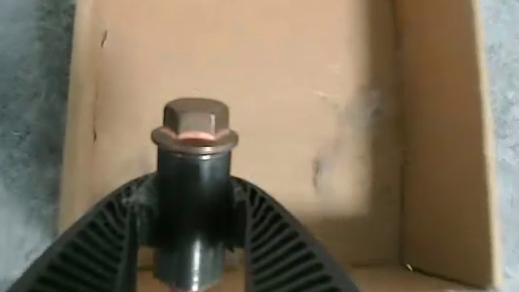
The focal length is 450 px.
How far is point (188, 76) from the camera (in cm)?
20.3
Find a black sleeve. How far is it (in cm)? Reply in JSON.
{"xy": [189, 227], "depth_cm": 10.9}
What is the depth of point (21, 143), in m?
0.184
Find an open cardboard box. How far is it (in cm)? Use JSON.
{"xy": [108, 60], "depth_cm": 19.7}
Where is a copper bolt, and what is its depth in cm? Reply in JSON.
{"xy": [194, 123], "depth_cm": 10.7}
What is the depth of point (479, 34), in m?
0.180
